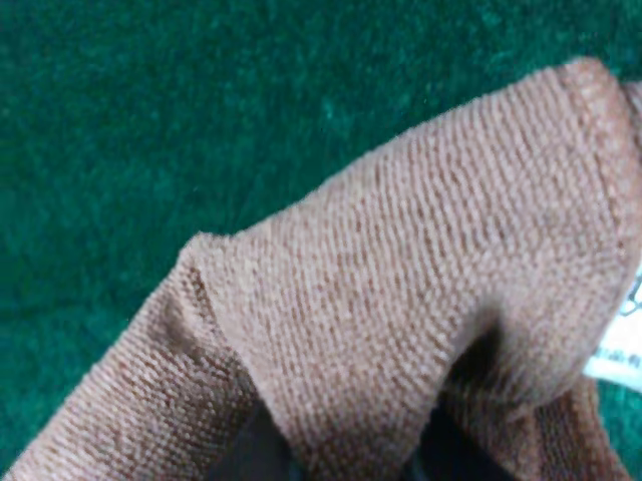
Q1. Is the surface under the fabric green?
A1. Yes, the surface under the fabric is dark green.

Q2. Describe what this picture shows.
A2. A close-up of a crumpled, ribbed, brownish-pink piece of fabric lying on a dark green, velvety surface, with part of a white tag at the right edge.

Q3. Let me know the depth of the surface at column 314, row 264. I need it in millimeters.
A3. The depth is 89mm.

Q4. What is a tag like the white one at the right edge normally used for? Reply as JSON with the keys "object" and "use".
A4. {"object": "white tag", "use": "giving information about an item"}

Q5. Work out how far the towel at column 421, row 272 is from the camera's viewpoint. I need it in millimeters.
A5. It's about 84mm away.

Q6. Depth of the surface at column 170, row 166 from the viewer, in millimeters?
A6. Around 251mm.

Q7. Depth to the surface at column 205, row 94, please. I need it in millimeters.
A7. 239mm.

